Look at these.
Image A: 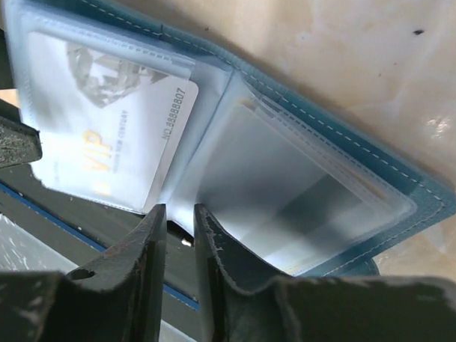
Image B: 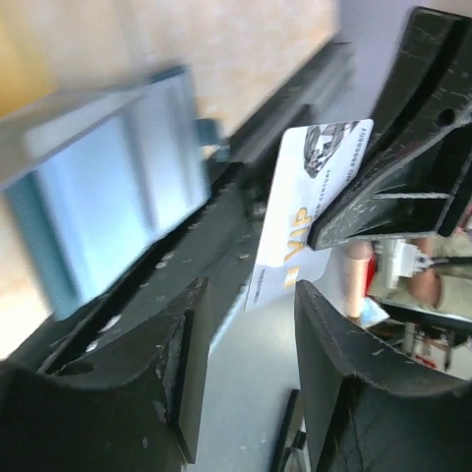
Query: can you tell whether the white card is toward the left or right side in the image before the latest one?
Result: left
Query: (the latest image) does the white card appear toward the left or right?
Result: right
